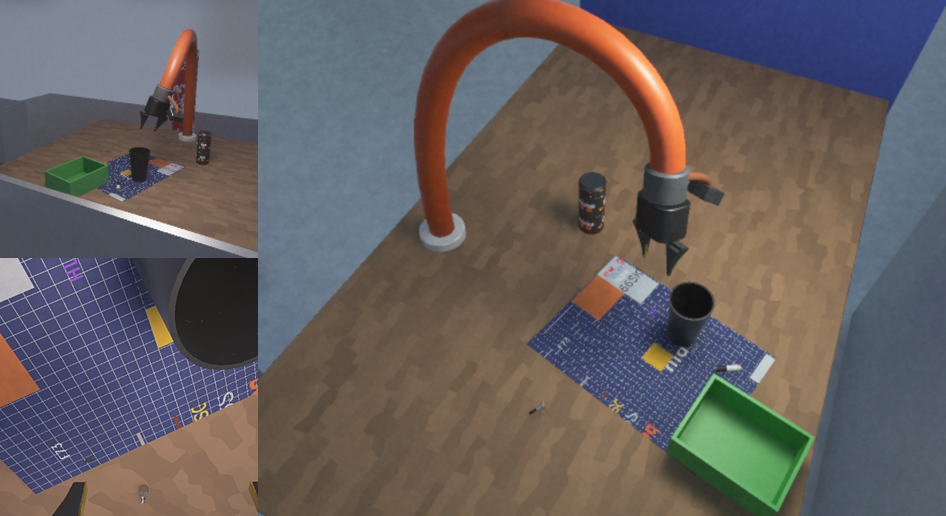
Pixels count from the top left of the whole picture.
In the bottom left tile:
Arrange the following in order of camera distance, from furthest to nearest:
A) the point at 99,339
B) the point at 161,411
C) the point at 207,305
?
the point at 161,411 > the point at 99,339 > the point at 207,305

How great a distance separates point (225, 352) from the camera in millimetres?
184

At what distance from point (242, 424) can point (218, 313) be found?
8.67 inches

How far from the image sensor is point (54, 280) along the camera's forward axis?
9.39 inches

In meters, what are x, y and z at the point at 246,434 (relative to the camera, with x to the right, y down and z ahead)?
(0.144, 0.058, 0.410)

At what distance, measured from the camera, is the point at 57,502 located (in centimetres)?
38.8

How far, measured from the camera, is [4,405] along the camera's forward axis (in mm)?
289

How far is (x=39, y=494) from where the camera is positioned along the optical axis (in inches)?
14.61

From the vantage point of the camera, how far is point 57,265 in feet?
0.764

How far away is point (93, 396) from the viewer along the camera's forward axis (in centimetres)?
30.9

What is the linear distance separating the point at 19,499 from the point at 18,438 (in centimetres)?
8.9

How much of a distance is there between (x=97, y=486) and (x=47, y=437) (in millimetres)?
101

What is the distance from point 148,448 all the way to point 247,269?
0.750 ft

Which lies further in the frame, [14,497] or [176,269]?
[14,497]

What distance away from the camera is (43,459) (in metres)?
0.340

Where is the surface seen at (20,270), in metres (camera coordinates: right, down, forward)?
(-0.072, -0.077, 0.229)

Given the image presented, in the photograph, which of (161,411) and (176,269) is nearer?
(176,269)

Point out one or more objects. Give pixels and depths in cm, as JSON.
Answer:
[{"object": "cup", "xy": [229, 304], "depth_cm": 20.7}, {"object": "bolt", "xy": [143, 491], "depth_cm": 40.3}]
